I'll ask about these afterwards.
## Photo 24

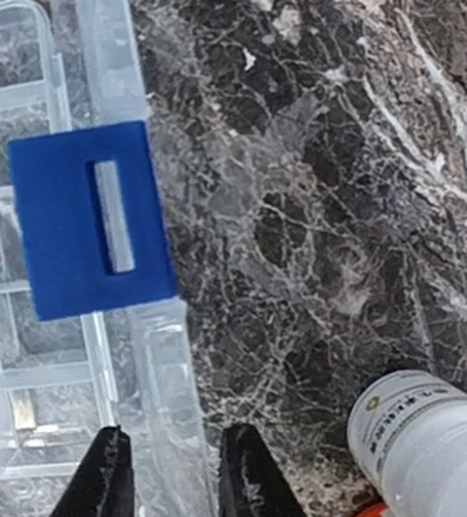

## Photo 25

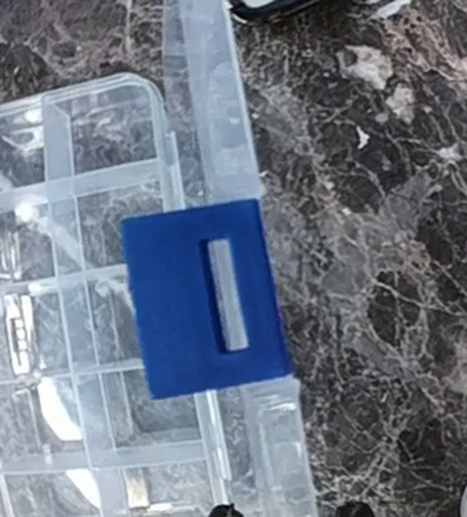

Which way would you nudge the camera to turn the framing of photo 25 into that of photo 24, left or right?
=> right
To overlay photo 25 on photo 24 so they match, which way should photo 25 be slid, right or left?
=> left
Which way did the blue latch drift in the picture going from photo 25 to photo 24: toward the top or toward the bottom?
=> toward the top
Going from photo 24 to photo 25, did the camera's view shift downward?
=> no
